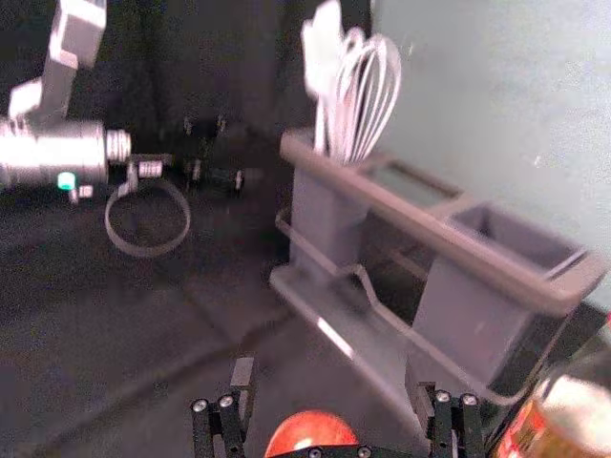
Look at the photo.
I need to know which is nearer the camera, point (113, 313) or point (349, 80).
Point (349, 80)
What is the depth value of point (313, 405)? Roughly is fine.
About 29cm
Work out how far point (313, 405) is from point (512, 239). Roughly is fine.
About 19cm
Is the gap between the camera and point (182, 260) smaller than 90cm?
Yes
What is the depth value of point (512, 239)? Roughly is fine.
About 23cm
